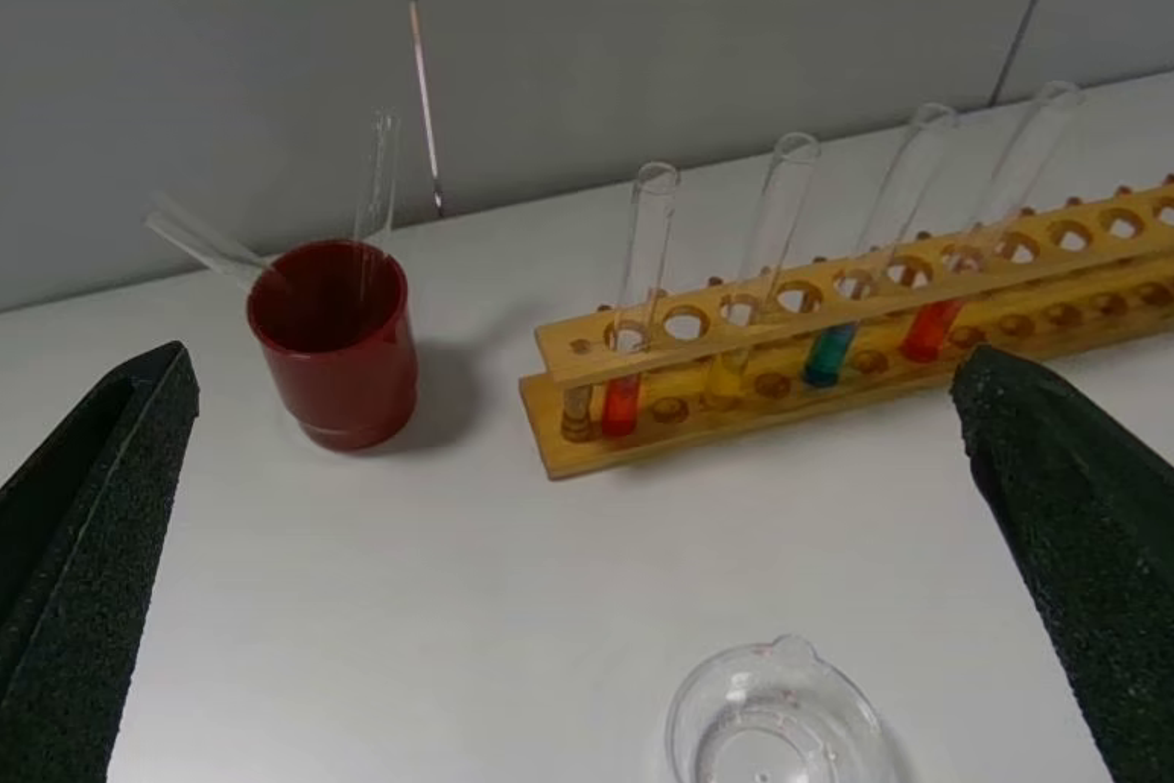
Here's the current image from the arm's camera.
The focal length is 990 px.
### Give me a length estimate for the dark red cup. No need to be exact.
11 centimeters

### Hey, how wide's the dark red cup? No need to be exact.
7 centimeters

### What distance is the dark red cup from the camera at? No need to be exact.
53 centimeters

